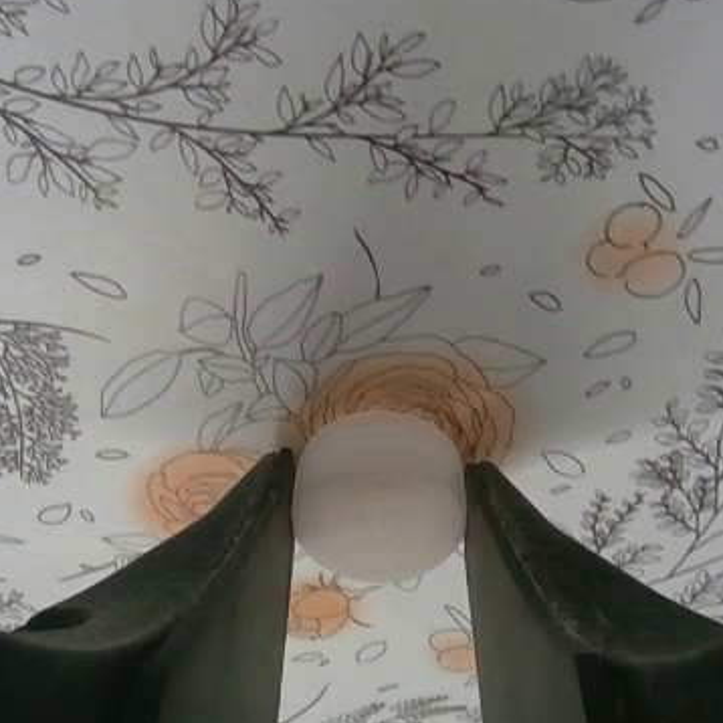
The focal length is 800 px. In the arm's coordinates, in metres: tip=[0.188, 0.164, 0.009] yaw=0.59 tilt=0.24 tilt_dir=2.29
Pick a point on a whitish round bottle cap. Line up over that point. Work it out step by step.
Whitish round bottle cap: at (378, 501)
Going straight down, the gripper lands at: (380, 474)
Gap right in the image ≈ 0.000 m
Gap up in the image ≈ 0.006 m, ignoring height (the point only appears below the landing spot because of the viewpoint)
Image right, in the arm's axes = (cos(yaw), sin(yaw)) = (cos(0.59), sin(0.59)) = (0.831, 0.556)
Image up, in the arm's axes = (-sin(yaw), cos(yaw)) = (-0.556, 0.831)
Move = gap right × image right + gap up × image up = 0.000 × (0.831, 0.556) + 0.006 × (-0.556, 0.831) = (-0.003, 0.005) m
Goal = tip + move = (0.188, 0.164) + (-0.003, 0.005) = (0.185, 0.169) m
Length of the move = √((-0.003)² + 0.005²) = 0.006 m
Lined up before the move (within 0.02 m)? 0.006 < 0.02, so yes
